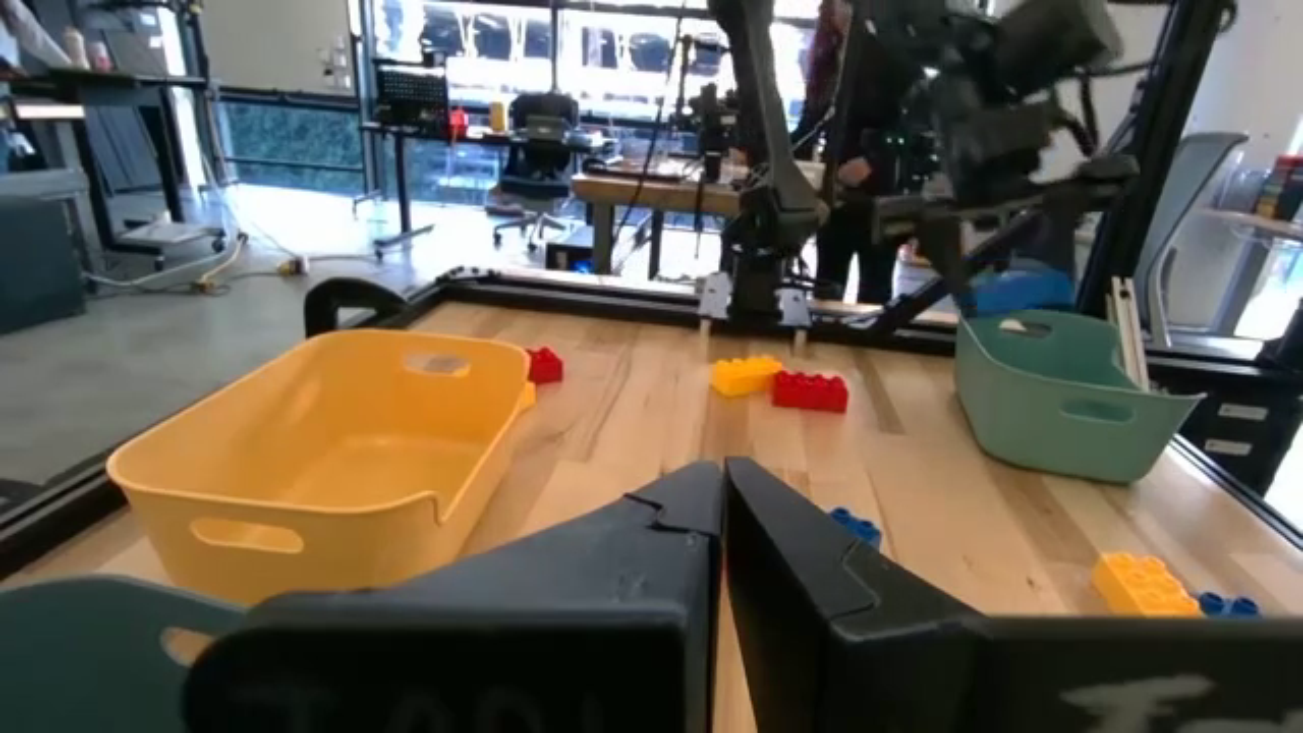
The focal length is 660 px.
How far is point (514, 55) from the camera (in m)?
4.139
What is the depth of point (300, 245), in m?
3.781
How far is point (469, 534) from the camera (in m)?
0.352
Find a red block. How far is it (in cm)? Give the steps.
Location: (803, 389)
Opposite edges: (774, 388), (847, 396)
Span in the image = sqrt((847 - 774)^2 + (396 - 388)^2) = 73 px
True span ≈ 6.3 cm
Distance = focal length * true span / span in the image = 660 * 6.3 / 73 = 57.0 cm
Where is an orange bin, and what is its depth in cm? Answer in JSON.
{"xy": [310, 485], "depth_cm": 40.3}
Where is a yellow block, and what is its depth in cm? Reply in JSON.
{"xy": [1137, 587], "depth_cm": 35.0}
